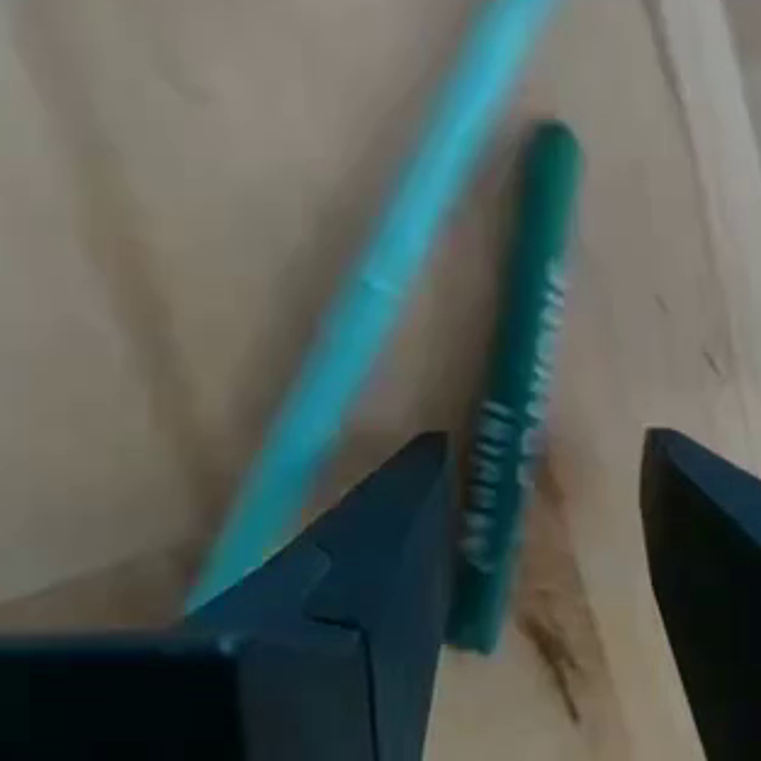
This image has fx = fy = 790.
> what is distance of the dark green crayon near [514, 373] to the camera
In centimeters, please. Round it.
Roughly 11 cm from the viewpoint.
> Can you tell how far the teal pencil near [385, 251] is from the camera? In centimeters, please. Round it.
It's about 11 cm away.
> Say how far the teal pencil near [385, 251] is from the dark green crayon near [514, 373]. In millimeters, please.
I'd say 24 mm.
